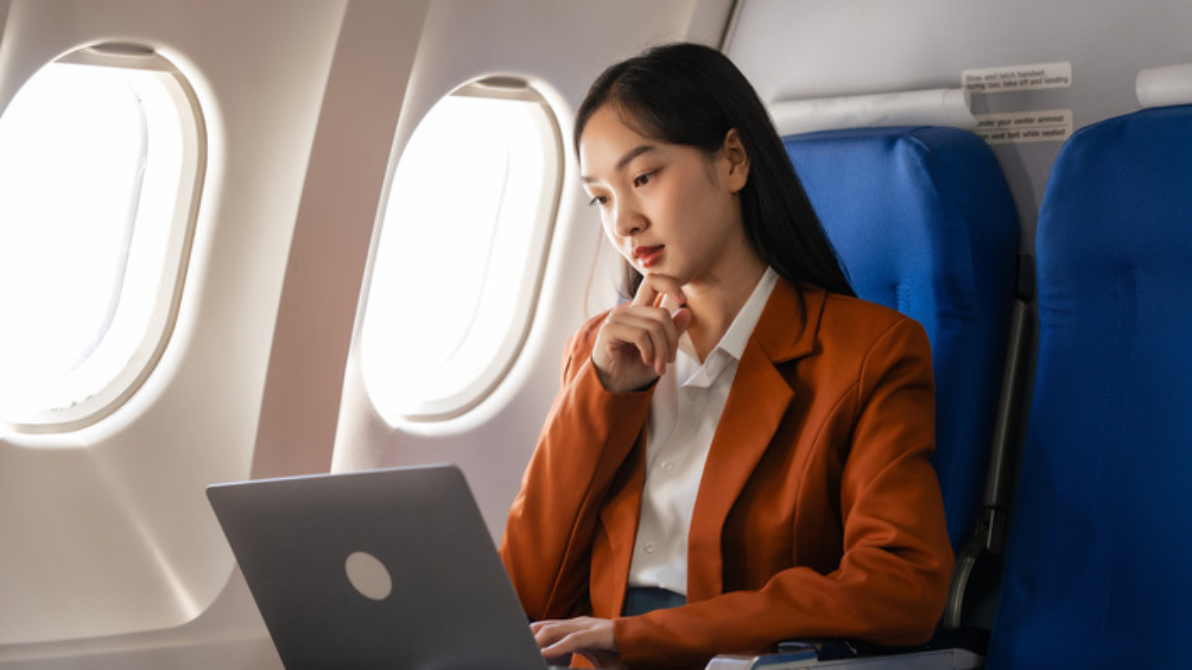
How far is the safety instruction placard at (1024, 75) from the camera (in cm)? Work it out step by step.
Edge pixels: (961, 81), (1072, 74)
Physical size: about 20.6 cm
Size in pixels = sqrt((1072 - 961)^2 + (81 - 74)^2) = 111 px
Focal length: about 1420 px
Distance from the camera = focal length * physical size / size in pixels = 1420 * 20.6 / 111 = 263.5 cm
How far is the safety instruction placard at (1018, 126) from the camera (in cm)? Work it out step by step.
Edge pixels: (974, 130), (1073, 125)
Physical size: about 18.1 cm
Size in pixels = sqrt((1073 - 974)^2 + (130 - 125)^2) = 99 px
Distance from the camera = focal length * physical size / size in pixels = 1420 * 18.1 / 99 = 259.6 cm
